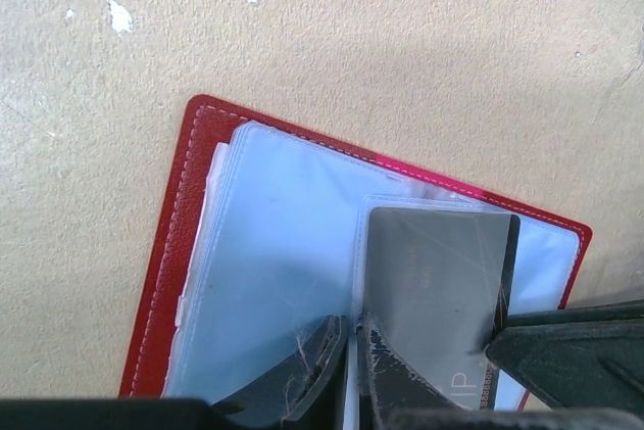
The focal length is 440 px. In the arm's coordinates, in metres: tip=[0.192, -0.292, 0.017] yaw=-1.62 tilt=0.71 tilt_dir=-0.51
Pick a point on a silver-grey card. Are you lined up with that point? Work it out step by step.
Silver-grey card: pixel (435, 276)
Where the gripper would land if lowered vertically: (344, 315)
Gap right in the image ≈ 0.032 m
Gap up in the image ≈ 0.014 m
Image right, in the arm's axes = (cos(yaw), sin(yaw)) = (cos(-1.62), sin(-1.62)) = (-0.049, -0.999)
Image up, in the arm's axes = (-sin(yaw), cos(yaw)) = (0.999, -0.049)
Move = gap right · image right + gap up · image up = 0.032 · (-0.049, -0.999) + 0.014 · (0.999, -0.049) = (0.012, -0.033) m
Target = tip + move = (0.192, -0.292) + (0.012, -0.033) = (0.204, -0.325) m
Length of the move = √(0.012² + (-0.033)²) = 0.035 m
Lined up (within 0.02 m)? 0.035 ≥ 0.02, so no
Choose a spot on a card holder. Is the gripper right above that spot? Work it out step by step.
Card holder: pixel (196, 203)
Where the gripper would land if lowered vertically: (344, 315)
Gap right in the image ≈ -0.045 m
Gap up in the image ≈ 0.042 m
Image right, in the arm's axes = (cos(yaw), sin(yaw)) = (cos(-1.62), sin(-1.62)) = (-0.049, -0.999)
Image up, in the arm's axes = (-sin(yaw), cos(yaw)) = (0.999, -0.049)
Move = gap right · image right + gap up · image up = -0.045 · (-0.049, -0.999) + 0.042 · (0.999, -0.049) = (0.044, 0.043) m
Target = tip + move = (0.192, -0.292) + (0.044, 0.043) = (0.236, -0.249) m
Length of the move = √(0.044² + 0.043²) = 0.062 m
Lined up (within 0.02 m)? 0.062 ≥ 0.02, so no
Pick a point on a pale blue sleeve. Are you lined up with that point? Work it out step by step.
Pale blue sleeve: pixel (273, 255)
Where the gripper would land if lowered vertically: (344, 315)
Gap right in the image ≈ -0.024 m
Gap up in the image ≈ 0.025 m
Image right, in the arm's axes = (cos(yaw), sin(yaw)) = (cos(-1.62), sin(-1.62)) = (-0.049, -0.999)
Image up, in the arm's axes = (-sin(yaw), cos(yaw)) = (0.999, -0.049)
Move = gap right · image right + gap up · image up = -0.024 · (-0.049, -0.999) + 0.025 · (0.999, -0.049) = (0.026, 0.023) m
Target = tip + move = (0.192, -0.292) + (0.026, 0.023) = (0.218, -0.269) m
Length of the move = √(0.026² + 0.023²) = 0.035 m
Lined up (within 0.02 m)? 0.035 ≥ 0.02, so no
